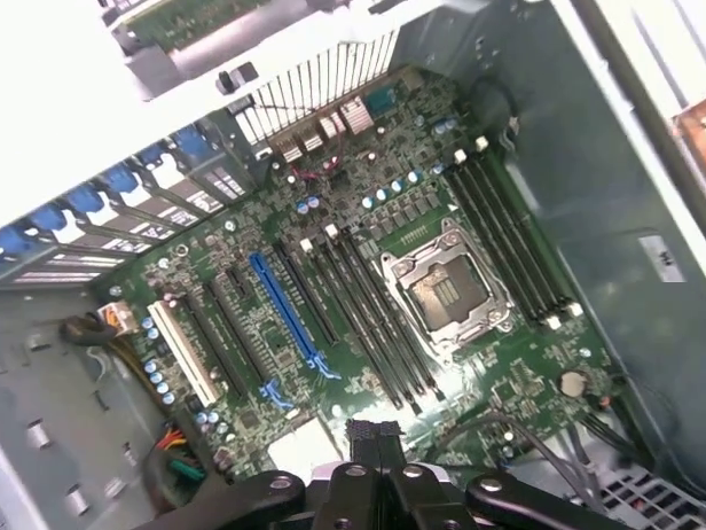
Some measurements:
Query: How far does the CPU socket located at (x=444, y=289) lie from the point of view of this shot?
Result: 35.7cm.
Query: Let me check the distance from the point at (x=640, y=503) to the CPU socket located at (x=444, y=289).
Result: 21.7cm.
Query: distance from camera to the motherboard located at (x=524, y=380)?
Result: 36.1cm.
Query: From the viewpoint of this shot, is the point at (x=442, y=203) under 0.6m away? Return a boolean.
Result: True
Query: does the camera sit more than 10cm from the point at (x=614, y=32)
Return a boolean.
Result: True
